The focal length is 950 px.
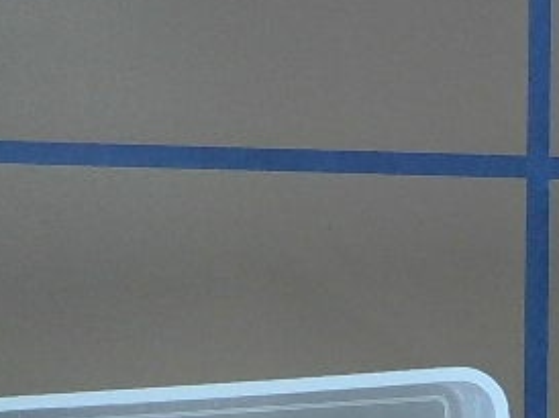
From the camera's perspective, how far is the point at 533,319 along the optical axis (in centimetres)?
39.1

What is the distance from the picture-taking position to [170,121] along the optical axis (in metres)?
0.424

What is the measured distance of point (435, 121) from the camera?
0.407 metres

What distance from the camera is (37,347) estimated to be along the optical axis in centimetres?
41.9

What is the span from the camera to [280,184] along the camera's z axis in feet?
1.356

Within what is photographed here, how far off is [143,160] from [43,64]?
0.206 ft

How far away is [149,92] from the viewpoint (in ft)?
1.399

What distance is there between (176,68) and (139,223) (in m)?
0.070

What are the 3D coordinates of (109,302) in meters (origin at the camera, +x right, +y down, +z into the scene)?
(-0.071, 0.040, 0.418)

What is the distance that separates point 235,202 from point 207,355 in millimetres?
66

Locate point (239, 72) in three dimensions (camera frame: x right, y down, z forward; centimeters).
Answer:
(-1.7, -6.0, 42.2)

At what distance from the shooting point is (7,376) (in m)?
0.420

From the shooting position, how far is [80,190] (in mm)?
425

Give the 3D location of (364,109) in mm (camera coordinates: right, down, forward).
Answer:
(37, -44, 412)

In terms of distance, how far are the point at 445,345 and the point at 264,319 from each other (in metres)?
0.078

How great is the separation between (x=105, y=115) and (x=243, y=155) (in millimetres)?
64

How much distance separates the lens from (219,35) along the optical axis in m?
0.425

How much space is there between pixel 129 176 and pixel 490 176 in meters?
0.156
